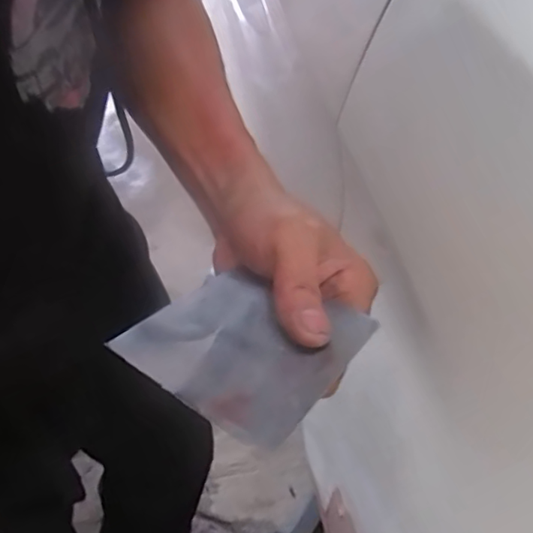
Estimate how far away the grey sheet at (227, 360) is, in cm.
27.9
